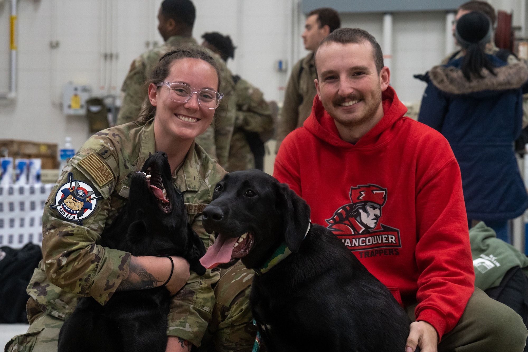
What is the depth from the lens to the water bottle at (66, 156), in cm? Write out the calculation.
Edge pixels: (69, 136), (60, 172)
Actual span across the view ≈ 38.2 cm
Span in the image = sqrt((69 - 60)^2 + (172 - 136)^2) = 37 px
Focal length ≈ 480 px
Depth = focal length * actual span / span in the image = 480 * 38.2 / 37 = 495.6 cm
